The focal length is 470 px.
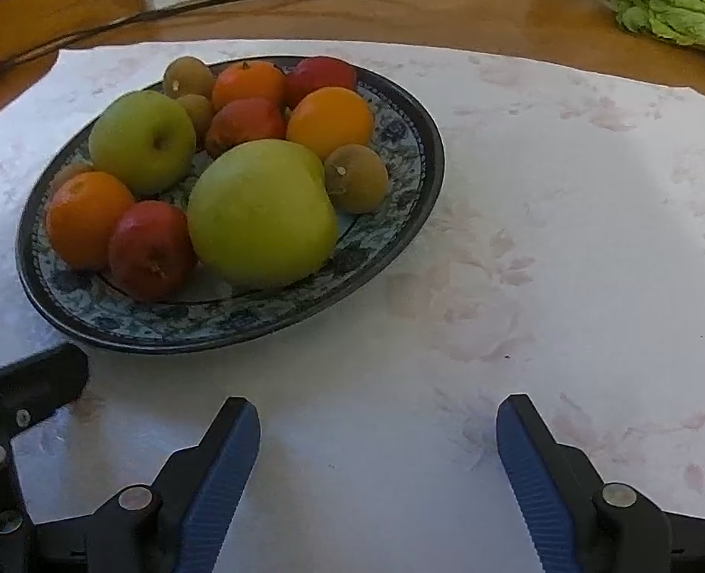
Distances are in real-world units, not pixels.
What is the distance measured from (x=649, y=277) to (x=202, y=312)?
0.157 metres

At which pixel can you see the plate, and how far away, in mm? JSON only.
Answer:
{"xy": [414, 154], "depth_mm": 175}

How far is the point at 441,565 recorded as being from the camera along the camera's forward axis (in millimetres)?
99

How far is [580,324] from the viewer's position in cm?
13.9

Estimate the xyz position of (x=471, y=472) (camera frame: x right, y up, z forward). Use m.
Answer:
(0.031, -0.049, 0.114)

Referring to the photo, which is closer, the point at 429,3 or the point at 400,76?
the point at 400,76

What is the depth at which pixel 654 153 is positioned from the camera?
7.64 inches

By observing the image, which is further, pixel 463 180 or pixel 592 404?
pixel 463 180

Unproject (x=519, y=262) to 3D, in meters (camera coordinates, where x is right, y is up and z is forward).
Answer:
(0.058, 0.008, 0.156)

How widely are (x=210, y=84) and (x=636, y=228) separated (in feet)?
0.661

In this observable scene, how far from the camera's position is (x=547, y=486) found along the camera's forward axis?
7.7cm

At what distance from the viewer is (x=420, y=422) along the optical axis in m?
0.124

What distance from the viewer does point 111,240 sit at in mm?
134

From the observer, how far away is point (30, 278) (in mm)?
139

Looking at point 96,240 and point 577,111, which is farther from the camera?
point 577,111

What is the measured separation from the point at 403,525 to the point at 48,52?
52.5cm

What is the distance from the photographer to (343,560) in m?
0.102

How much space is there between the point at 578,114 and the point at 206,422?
22.7 cm
